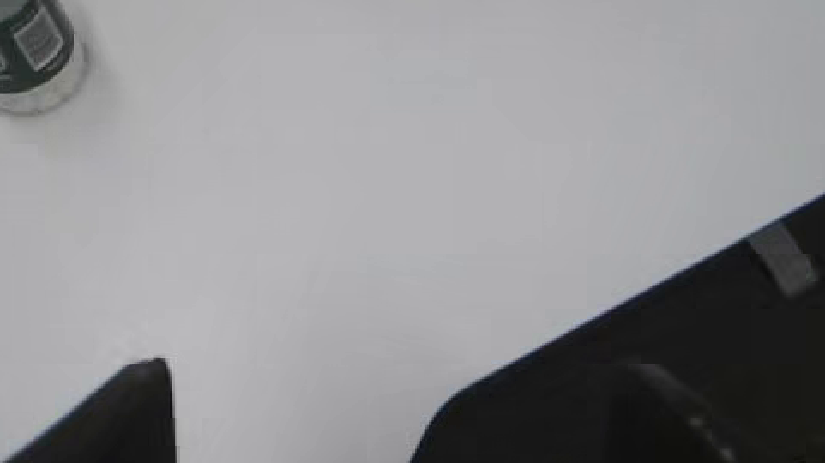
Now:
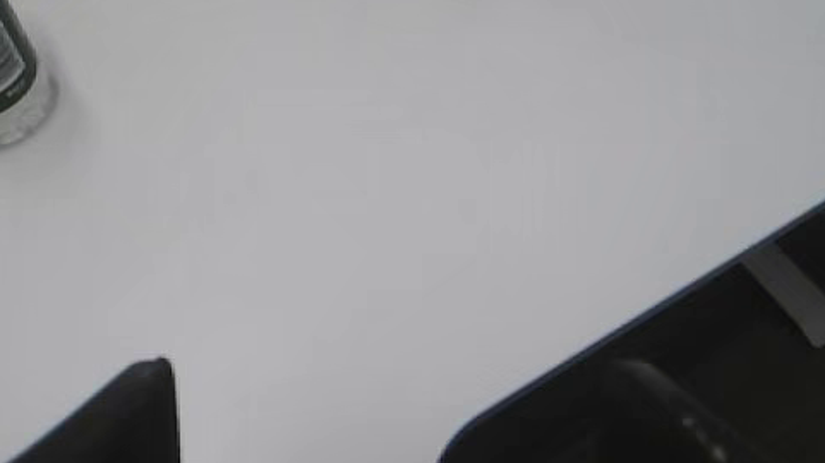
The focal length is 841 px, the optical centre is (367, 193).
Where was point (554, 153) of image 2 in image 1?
[549, 149]
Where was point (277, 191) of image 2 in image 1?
[291, 170]
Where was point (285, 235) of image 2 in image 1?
[297, 214]
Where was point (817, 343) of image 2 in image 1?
[789, 291]
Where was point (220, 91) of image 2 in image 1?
[242, 68]
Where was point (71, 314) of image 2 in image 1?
[103, 277]
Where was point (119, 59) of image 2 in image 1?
[147, 29]
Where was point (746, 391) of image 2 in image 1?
[716, 332]
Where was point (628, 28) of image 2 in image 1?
[630, 27]
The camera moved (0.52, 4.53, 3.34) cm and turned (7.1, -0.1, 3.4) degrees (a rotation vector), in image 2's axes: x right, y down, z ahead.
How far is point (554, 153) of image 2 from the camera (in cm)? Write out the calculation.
In image 1: (549, 149)
Lens distortion: small
Corrected for the turn = (549, 149) rotated by (-7.1, 0.1, -3.4) degrees = (551, 243)
Shift in y = 243 - 153 = 90 px
Pixels from centre = 243 - 193 = 50 px
Depth = (focal length · move down - pixels from centre · move ahead) / shift = (841 · 4.53 - 50 · 3.34) / 90 = (3809.73 - 167) / 90 = 3642.73 / 90 = 40.5 cm
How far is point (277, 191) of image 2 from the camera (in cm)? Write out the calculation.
In image 1: (291, 170)
Lens distortion: small
Corrected for the turn = (291, 170) rotated by (-7.1, 0.1, -3.4) degrees = (294, 279)
Shift in y = 279 - 191 = 88 px
Pixels from centre = 279 - 193 = 86 px
Depth = (focal length · move down - pixels from centre · move ahead) / shift = (841 · 4.53 - 86 · 3.34) / 88 = (3809.73 - 287.24) / 88 = 3522.49 / 88 = 40.0 cm
